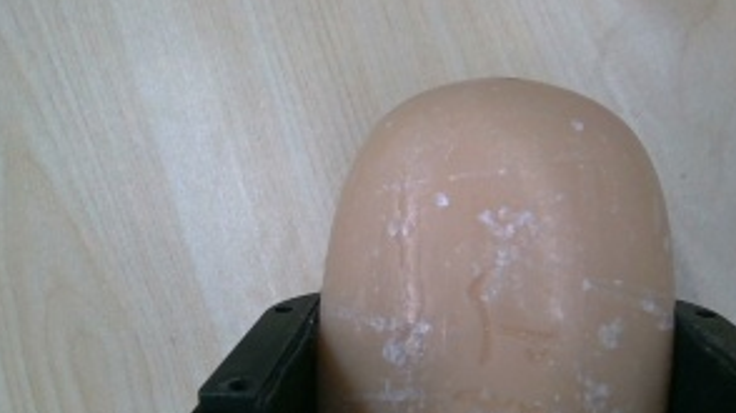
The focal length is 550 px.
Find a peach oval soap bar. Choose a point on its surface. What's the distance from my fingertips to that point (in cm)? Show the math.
Where the fingertips would meet: at (475, 321), depth ~ 11.2 cm
Peach oval soap bar: at (496, 321), depth ~ 6.8 cm
Forward = object depth - fingertip depth = 6.8 - 11.2 = -4.4 cm
Right of the fingertips ~ -0.1 cm
Down from the fingertips ~ -0.3 cm
Distance = sqrt(forward**2 + right**2 + down**2) = sqrt((-4.4)**2 + (-0.1)**2 + (-0.3)**2) = 4.4 cm
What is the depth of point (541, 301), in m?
0.067
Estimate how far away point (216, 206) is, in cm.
14.1
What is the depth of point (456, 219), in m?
0.068
